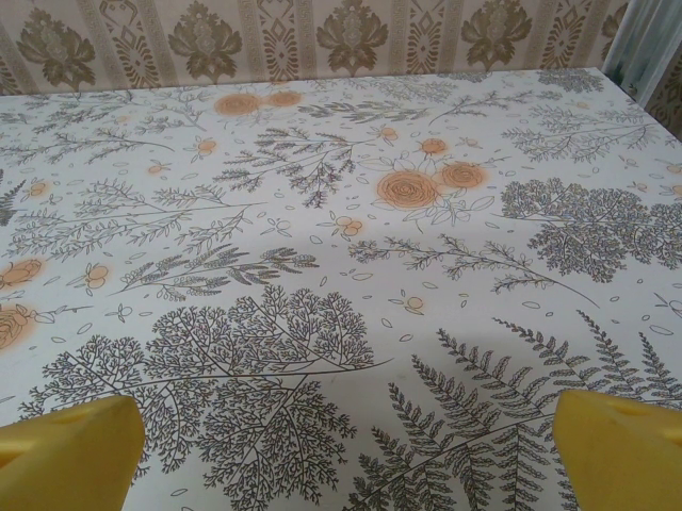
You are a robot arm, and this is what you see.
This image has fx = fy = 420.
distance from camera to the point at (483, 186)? 27.8 centimetres
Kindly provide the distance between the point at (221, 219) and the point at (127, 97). 20.6 centimetres
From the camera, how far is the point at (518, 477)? 15.7 centimetres
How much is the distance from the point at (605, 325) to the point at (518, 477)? 9.2 centimetres
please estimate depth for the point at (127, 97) 37.5 centimetres
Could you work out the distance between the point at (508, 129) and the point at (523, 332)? 19.0 centimetres
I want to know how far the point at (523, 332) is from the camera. 20.0 centimetres
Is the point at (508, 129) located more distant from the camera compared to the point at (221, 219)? yep
